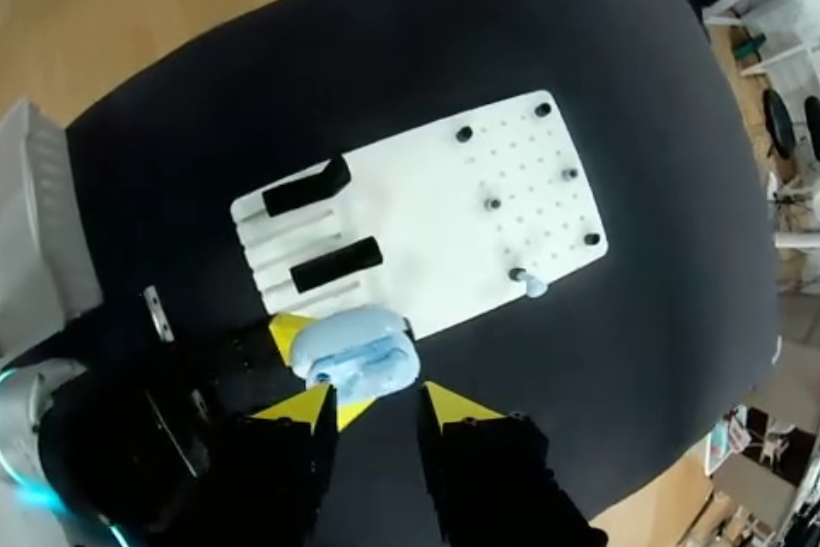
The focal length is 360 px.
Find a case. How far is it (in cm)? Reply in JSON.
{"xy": [356, 349], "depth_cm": 14.4}
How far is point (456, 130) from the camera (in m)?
0.281
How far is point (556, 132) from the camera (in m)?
0.286
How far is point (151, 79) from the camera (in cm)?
27.0
